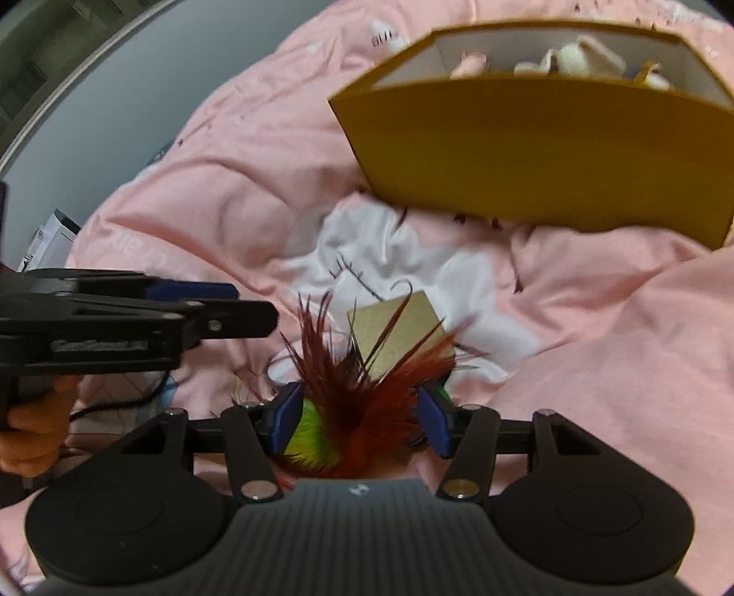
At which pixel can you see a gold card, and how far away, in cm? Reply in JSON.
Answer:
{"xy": [399, 330], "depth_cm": 22.5}

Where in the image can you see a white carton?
(51,239)

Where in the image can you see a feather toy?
(363, 390)

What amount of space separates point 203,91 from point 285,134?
129.7cm

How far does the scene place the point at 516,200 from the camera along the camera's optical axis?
0.22m

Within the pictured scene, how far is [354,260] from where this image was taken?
0.29 meters

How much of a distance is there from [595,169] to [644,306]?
0.277 ft

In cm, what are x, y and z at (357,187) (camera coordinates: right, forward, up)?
(-0.3, 30.2, 11.2)

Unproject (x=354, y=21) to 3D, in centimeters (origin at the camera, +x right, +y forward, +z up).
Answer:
(-1.0, 39.3, 44.4)

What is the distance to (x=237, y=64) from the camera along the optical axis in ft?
3.94

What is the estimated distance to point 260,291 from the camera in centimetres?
29.4

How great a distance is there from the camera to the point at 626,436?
9.4 cm

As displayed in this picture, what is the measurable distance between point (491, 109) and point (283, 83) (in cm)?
44.6

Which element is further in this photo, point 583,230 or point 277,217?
point 277,217

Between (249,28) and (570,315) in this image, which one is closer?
(570,315)

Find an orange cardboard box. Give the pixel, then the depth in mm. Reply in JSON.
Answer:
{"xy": [528, 151], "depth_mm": 179}

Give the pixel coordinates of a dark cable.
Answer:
(115, 405)

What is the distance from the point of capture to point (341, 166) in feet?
0.94

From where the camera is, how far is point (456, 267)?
0.852 feet

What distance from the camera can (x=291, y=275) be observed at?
303mm

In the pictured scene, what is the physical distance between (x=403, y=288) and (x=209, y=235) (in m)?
0.17
